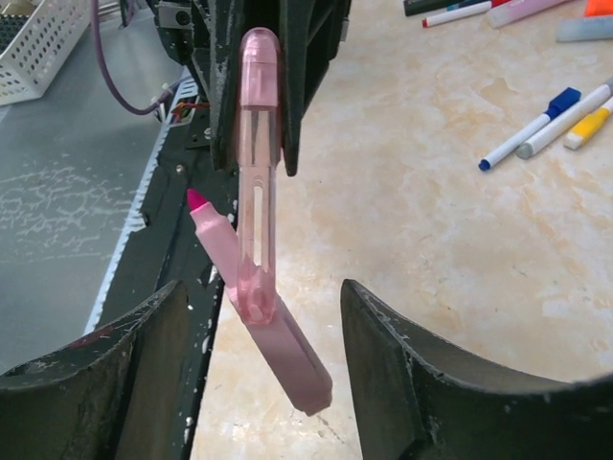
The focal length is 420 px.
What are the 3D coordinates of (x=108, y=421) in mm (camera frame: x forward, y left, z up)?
(69, 35, -33)

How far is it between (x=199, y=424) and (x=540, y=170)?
32.9cm

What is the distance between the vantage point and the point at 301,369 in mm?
127

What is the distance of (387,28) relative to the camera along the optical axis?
0.504 metres

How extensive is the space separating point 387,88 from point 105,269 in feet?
1.128

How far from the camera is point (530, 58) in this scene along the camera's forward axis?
413mm

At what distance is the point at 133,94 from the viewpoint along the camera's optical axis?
0.573 meters

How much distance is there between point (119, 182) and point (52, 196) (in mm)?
98

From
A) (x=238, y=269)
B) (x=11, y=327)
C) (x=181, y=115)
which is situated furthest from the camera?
(x=181, y=115)

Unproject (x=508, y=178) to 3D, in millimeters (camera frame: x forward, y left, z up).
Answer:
(346, -162, 41)

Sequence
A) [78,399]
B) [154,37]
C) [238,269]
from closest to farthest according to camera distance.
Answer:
[78,399]
[238,269]
[154,37]

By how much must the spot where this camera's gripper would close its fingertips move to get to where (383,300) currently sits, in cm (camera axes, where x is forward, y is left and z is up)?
(16.7, -7.2, -3.1)

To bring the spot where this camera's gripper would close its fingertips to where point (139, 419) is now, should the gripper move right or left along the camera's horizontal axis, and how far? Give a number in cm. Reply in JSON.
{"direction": "left", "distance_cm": 2.1}

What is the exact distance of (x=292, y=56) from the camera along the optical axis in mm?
116

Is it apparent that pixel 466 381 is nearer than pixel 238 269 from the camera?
Yes

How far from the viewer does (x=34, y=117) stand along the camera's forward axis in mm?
615

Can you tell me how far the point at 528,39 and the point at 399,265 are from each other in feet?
0.930

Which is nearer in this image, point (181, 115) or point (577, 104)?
point (577, 104)

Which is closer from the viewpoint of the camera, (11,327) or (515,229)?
(515,229)

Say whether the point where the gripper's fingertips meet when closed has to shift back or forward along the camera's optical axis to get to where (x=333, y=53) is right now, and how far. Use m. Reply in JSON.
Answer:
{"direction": "forward", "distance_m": 0.027}

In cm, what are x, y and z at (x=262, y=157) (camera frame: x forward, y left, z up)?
(11.3, 1.2, 2.0)

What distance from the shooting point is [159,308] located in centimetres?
10.8

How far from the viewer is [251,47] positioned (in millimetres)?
111

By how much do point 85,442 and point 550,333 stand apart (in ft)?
0.942

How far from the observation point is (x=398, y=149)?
15.47 inches

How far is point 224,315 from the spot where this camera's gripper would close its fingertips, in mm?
207

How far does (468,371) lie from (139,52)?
0.708m
